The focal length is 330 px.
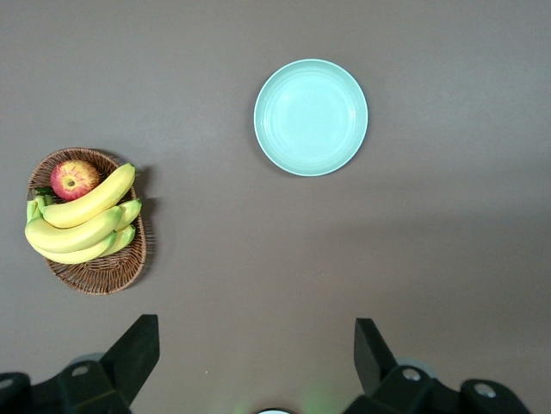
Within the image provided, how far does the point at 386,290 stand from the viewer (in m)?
0.658

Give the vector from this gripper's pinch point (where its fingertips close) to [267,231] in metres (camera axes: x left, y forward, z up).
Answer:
(0.011, 0.477, 0.022)

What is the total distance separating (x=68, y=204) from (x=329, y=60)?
512mm

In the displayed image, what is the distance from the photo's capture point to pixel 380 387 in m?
0.101

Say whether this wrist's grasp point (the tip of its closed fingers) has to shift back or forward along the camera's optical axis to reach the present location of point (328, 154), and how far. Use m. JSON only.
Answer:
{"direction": "forward", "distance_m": 0.442}

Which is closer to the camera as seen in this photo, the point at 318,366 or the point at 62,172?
the point at 62,172

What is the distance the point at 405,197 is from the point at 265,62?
35.5 centimetres

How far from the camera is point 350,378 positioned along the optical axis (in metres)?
0.693

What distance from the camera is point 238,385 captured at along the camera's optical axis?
702 millimetres

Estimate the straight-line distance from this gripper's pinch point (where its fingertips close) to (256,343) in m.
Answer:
0.562

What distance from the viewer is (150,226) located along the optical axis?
645 millimetres

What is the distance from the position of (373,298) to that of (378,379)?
0.579 m

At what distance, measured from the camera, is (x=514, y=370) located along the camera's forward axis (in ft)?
2.242

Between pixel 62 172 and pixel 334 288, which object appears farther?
pixel 334 288

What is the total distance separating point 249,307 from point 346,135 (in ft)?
1.251

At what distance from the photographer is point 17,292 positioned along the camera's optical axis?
67.4cm

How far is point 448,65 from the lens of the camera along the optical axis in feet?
1.920

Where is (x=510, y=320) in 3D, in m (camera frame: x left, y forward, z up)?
(-0.468, 0.665, -0.220)

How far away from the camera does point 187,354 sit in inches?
27.22

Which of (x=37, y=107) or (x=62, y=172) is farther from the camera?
(x=37, y=107)

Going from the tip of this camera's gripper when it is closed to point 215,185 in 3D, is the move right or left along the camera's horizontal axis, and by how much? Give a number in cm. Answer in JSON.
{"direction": "left", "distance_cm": 10.7}

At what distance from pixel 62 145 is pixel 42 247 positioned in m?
0.194

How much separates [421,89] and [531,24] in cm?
20.9

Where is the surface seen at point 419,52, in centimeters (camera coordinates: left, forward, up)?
(-24.9, 58.2, 27.8)

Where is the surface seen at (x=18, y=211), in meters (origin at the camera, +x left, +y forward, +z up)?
(0.505, 0.643, -0.002)
